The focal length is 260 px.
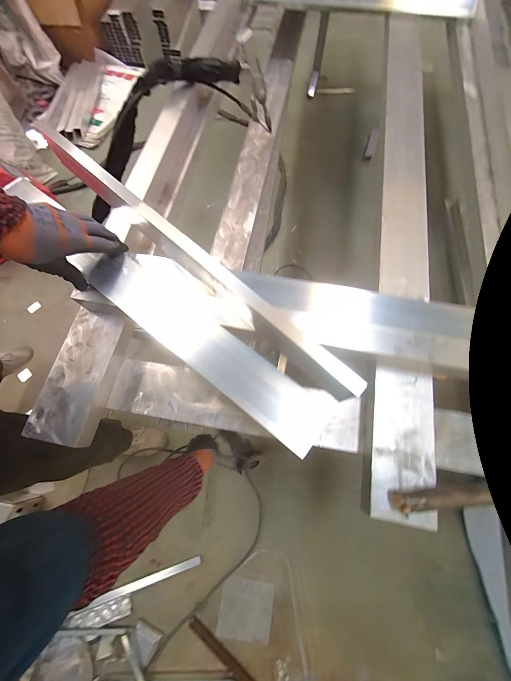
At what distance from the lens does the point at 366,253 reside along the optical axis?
1479mm

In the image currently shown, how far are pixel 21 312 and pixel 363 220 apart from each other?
2006 mm

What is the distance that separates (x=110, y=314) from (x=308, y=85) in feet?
7.73

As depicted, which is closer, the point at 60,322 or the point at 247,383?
the point at 247,383

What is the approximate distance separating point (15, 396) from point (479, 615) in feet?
6.59

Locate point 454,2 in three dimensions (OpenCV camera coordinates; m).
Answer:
(0.655, -1.111, 0.846)

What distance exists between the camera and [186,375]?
0.51 metres

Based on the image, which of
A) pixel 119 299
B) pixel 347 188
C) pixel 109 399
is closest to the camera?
pixel 119 299

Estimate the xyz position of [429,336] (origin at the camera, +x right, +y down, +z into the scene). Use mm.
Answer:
(292, -6, 431)

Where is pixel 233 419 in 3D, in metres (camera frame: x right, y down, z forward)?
(-0.041, 0.146, 0.478)

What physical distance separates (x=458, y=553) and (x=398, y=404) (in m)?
1.00

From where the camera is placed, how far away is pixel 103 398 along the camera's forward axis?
1.602ft

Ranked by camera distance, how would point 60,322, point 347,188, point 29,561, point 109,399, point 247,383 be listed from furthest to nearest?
point 347,188 → point 60,322 → point 109,399 → point 247,383 → point 29,561

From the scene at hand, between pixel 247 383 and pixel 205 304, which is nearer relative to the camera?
pixel 247 383

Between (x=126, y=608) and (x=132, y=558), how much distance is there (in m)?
0.96

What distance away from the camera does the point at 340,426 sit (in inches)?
18.60

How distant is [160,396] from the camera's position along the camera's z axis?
49.0 centimetres

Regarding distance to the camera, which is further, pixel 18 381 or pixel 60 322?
pixel 60 322

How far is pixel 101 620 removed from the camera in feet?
3.04

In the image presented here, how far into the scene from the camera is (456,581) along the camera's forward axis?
920 mm

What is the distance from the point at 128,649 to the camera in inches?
35.20

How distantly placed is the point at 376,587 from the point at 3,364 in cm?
169.2

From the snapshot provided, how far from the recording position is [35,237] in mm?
363
